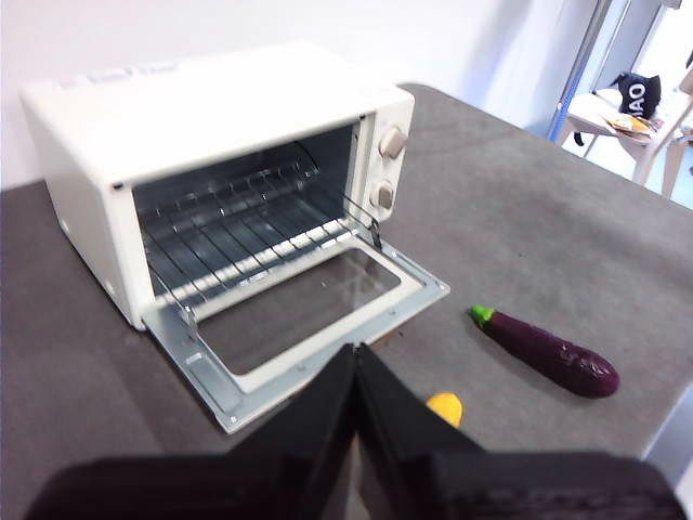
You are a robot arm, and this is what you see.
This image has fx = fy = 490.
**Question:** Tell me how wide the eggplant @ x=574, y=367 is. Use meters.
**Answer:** 0.040

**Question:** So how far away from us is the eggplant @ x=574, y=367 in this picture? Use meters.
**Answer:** 0.513

